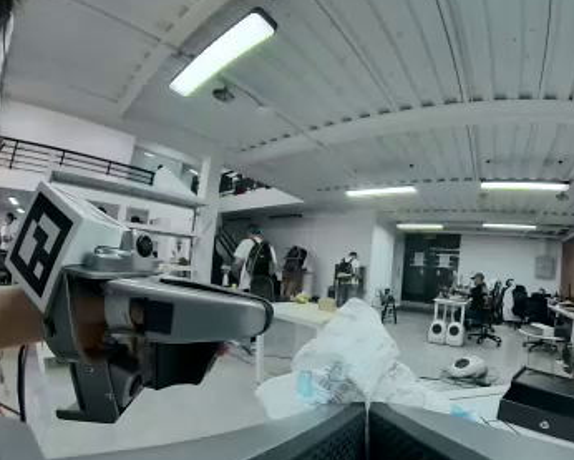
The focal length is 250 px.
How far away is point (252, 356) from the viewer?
2.837 meters

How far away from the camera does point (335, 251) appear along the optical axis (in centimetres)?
564.7

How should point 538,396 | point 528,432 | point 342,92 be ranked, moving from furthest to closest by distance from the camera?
point 342,92 > point 538,396 > point 528,432

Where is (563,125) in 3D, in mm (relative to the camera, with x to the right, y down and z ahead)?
(2672, -1290, 1550)

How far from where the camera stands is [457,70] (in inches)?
65.90

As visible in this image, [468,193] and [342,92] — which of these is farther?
[468,193]

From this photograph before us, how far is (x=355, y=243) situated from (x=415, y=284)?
1741mm

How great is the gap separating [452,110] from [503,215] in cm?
372.8

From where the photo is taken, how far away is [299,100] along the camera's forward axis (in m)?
2.714

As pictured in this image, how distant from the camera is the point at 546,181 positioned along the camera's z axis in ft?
6.848

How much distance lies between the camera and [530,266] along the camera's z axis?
380.2 cm

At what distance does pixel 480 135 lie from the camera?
7.648 feet

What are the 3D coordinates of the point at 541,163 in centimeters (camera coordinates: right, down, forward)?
(330.3, -111.5, 228.7)

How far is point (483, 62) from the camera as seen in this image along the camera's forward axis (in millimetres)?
1472

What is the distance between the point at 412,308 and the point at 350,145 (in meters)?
3.979

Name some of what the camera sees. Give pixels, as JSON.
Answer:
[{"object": "crumpled wrapper", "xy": [335, 364]}]

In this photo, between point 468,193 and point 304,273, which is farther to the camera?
point 304,273

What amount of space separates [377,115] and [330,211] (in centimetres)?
338.0
